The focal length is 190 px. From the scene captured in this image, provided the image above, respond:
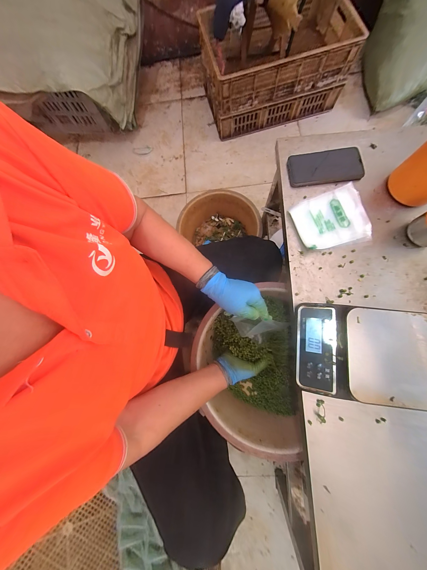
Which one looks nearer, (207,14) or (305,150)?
(305,150)

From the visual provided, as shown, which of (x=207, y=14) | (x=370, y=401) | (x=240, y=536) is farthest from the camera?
(x=207, y=14)

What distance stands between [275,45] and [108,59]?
813 millimetres

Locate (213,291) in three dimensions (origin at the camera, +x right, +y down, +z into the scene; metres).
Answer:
(0.000, 0.011, 0.351)

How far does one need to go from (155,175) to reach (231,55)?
0.753m

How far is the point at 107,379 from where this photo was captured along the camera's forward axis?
0.216 meters

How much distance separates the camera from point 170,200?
1.011 m

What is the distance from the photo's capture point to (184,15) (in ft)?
3.585

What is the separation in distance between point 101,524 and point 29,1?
2.030m

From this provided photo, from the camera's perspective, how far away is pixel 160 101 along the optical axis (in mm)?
1183

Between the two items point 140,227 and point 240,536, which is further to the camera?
point 240,536

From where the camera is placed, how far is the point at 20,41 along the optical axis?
2.678ft

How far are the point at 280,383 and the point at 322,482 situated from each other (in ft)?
0.657

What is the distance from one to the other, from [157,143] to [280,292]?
1.145 metres

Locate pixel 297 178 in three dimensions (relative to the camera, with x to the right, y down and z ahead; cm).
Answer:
(18.7, -23.6, 42.4)

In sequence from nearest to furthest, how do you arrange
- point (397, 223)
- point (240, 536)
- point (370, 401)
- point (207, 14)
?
point (370, 401)
point (397, 223)
point (240, 536)
point (207, 14)

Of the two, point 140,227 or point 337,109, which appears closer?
point 140,227

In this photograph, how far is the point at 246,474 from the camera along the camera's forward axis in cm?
70.7

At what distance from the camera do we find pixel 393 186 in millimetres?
396

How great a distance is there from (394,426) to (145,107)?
180.4 cm

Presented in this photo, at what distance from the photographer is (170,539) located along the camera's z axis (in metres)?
0.319

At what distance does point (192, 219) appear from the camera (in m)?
0.869

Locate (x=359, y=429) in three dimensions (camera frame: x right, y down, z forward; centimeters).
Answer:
(25.0, 24.8, 32.7)
